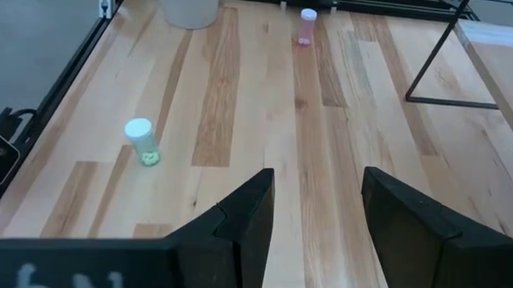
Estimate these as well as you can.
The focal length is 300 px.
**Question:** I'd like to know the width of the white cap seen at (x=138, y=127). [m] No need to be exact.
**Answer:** 0.03m

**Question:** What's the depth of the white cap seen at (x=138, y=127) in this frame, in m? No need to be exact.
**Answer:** 0.31m

